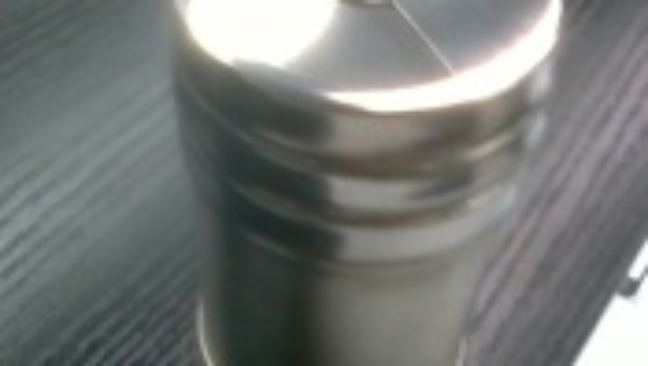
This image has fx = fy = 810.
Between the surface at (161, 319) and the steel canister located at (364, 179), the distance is 8.1 cm.
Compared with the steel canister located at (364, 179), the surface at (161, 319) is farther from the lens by 7.0 cm.
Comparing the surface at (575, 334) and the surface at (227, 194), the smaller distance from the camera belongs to the surface at (227, 194).
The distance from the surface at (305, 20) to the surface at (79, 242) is 9.5 cm.
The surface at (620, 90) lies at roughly 19.2 cm from the camera.
